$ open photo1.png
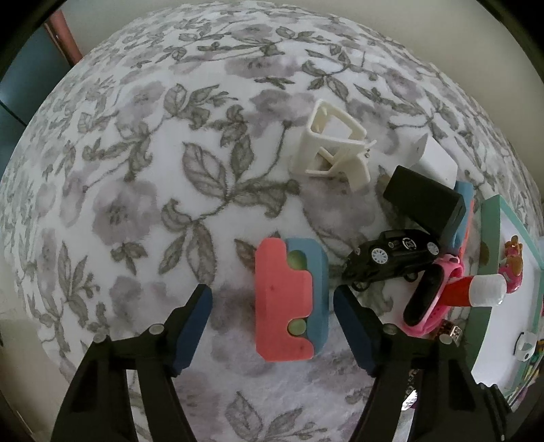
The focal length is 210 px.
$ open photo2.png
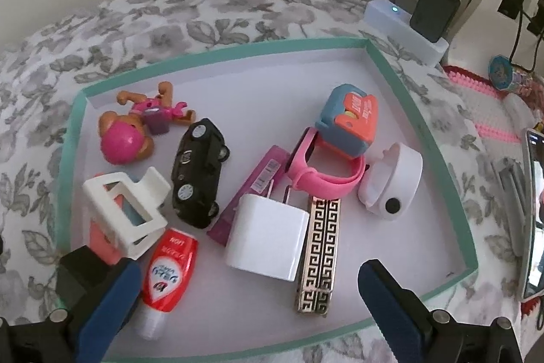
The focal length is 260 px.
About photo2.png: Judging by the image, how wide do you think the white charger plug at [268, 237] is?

My estimate is 42 millimeters.

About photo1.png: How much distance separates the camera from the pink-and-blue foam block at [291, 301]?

Maybe 108 millimeters.

